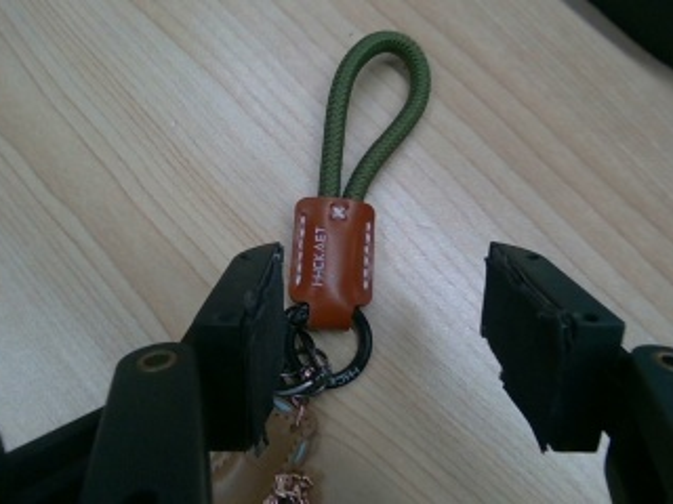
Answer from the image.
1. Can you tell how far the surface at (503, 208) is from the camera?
It's 15.4 cm away.
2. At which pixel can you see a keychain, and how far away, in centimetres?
(339, 253), 13.7 cm
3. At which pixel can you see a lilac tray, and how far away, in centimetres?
I don't see the lilac tray anywhere in the frame.
